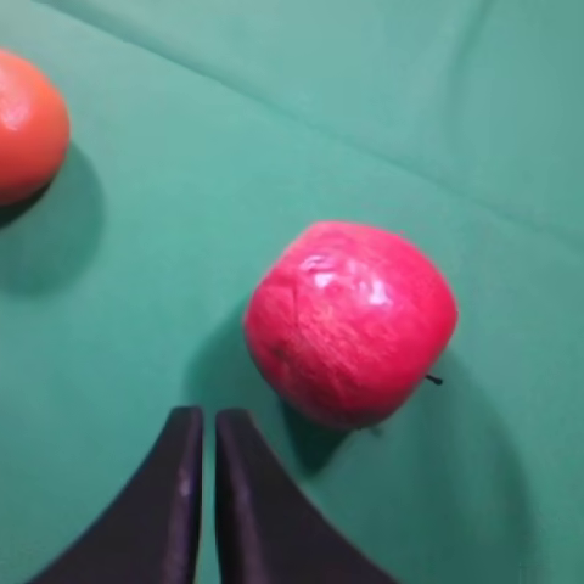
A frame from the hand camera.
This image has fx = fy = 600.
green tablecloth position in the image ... (x=183, y=159)
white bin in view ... nope
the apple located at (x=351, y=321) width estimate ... 66 millimeters
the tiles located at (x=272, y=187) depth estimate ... not visible
